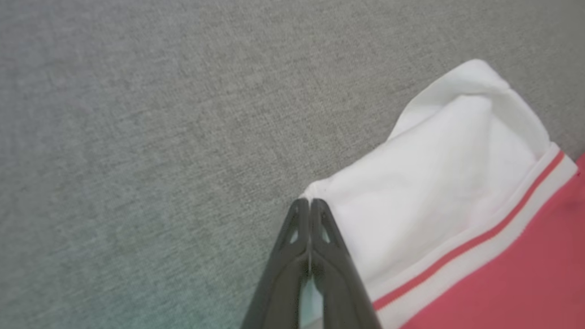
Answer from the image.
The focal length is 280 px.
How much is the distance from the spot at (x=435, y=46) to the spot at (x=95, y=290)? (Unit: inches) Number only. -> 6.8
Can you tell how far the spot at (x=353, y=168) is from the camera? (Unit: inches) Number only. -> 4.0
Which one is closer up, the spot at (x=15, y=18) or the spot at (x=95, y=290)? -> spot at (x=95, y=290)
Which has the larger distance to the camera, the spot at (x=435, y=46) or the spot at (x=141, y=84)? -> spot at (x=435, y=46)
